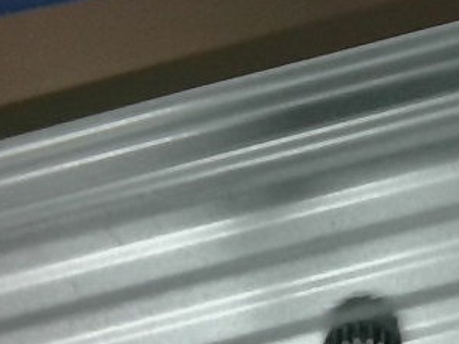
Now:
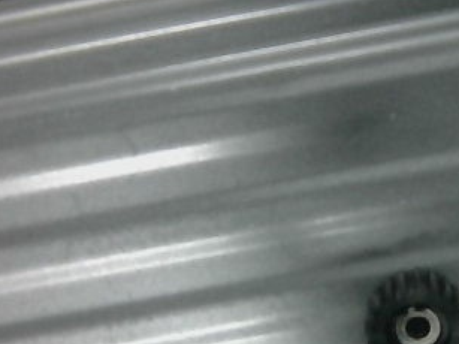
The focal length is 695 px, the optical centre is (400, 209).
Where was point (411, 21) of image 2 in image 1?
[336, 124]
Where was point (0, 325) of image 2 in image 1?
out of view
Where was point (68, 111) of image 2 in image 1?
[63, 215]
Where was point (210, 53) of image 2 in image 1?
[175, 161]
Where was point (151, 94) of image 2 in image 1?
[130, 197]
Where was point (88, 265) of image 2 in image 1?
[89, 338]
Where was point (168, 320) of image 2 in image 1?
out of view
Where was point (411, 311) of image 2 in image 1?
out of view
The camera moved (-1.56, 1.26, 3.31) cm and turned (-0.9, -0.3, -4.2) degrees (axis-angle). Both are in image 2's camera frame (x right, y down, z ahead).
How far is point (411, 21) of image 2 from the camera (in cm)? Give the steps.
Match in image 1: (336, 124)
Lens distortion: small
Without the rotation = (336, 124) rotated by (0.9, 0.3, 4.2) degrees = (346, 109)
Parallax in y = 109 - 21 = 88 px
Pixels from centre = 109 - 209 = -100 px
Depth = (focal length × move down - pixels from centre × move ahead) / parallax = (695 × 1.26 - (-100) × 3.31) / 88 = (875.7 - (-331)) / 88 = 1206.7 / 88 = 13.7 cm
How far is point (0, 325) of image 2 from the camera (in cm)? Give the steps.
Match in image 1: out of view, so can't triangulate
Depth ≈ 15.0 cm
